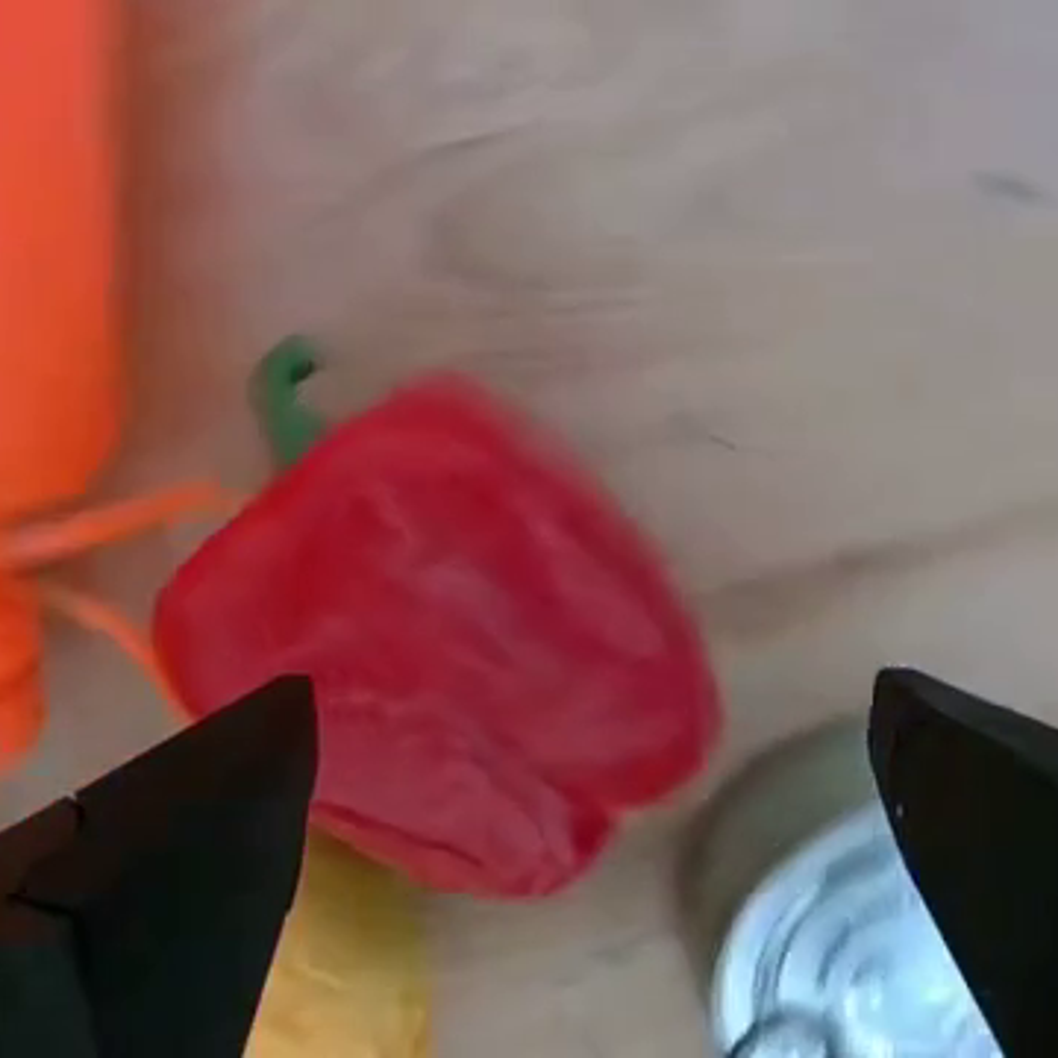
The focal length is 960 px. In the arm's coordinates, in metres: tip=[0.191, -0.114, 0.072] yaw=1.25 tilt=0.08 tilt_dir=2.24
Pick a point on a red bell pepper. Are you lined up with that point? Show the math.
Red bell pepper: at (445, 674)
Where the gripper would land: (565, 613)
Gap right in the picture ≈ -0.018 m
Gap up in the picture ≈ -0.010 m
Picture right, in the arm's axes = (cos(yaw), sin(yaw)) = (cos(1.25), sin(1.25)) = (0.315, 0.949)
Picture up, in the arm's axes = (-sin(yaw), cos(yaw)) = (-0.949, 0.315)
Move = gap right × picture right + gap up × picture up = -0.018 × (0.315, 0.949) + (-0.010) × (-0.949, 0.315) = (0.004, -0.020) m
New position = tip + move = (0.191, -0.114) + (0.004, -0.020) = (0.195, -0.134) m
Length of the move = √(0.004² + (-0.020)²) = 0.02040 m
Lined up (within 0.02 m)? 0.02040 ≥ 0.02, so no
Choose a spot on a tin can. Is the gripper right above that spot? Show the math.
Tin can: at (850, 941)
Where the gripper would land: (565, 613)
Gap right in the picture ≈ 0.054 m
Gap up in the picture ≈ -0.071 m
Picture right, in the arm's axes = (cos(yaw), sin(yaw)) = (cos(1.25), sin(1.25)) = (0.315, 0.949)
Picture up, in the arm's axes = (-sin(yaw), cos(yaw)) = (-0.949, 0.315)
Move = gap right × picture right + gap up × picture up = 0.054 × (0.315, 0.949) + (-0.071) × (-0.949, 0.315) = (0.084, 0.029) m
New position = tip + move = (0.191, -0.114) + (0.084, 0.029) = (0.275, -0.085) m
Length of the move = √(0.084² + 0.029²) = 0.089 m
Lined up (within 0.02 m)? 0.089 ≥ 0.02, so no
